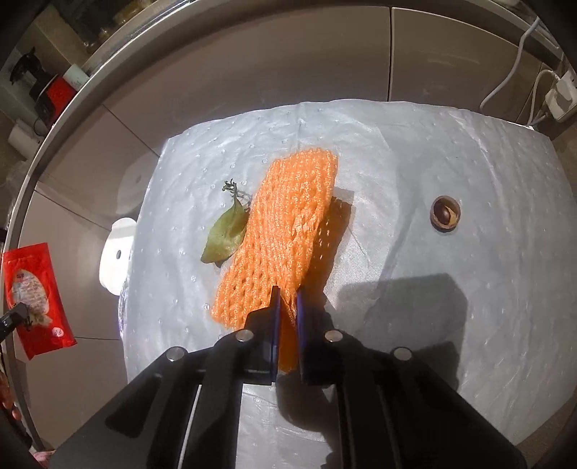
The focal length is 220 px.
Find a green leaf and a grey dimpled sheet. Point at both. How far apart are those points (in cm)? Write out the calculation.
Green leaf: pixel (224, 231), depth: about 17.2 cm
Grey dimpled sheet: pixel (432, 144), depth: about 16.1 cm
Gap across the image: about 20.2 cm
Depth gap = 17.2 - 16.1 = 1.1 cm
Total distance = sqrt(gap across the image^2 + depth gap^2) = sqrt(20.2^2 + 1.1^2) = 20.2 cm
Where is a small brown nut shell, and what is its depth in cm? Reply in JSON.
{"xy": [445, 211], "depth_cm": 13.2}
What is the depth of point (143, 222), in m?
0.224
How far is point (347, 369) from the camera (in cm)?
6.0
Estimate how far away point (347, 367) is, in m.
0.061
